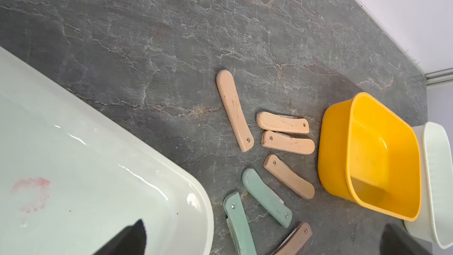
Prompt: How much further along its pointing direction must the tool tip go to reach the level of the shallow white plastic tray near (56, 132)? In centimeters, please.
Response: roughly 11.0 centimeters

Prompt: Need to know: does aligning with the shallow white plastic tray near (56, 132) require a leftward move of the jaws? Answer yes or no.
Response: yes

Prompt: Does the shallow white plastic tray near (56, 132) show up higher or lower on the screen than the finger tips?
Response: higher

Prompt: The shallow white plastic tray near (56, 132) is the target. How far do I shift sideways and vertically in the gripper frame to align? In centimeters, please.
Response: left 16.8 centimeters and down 2.5 centimeters

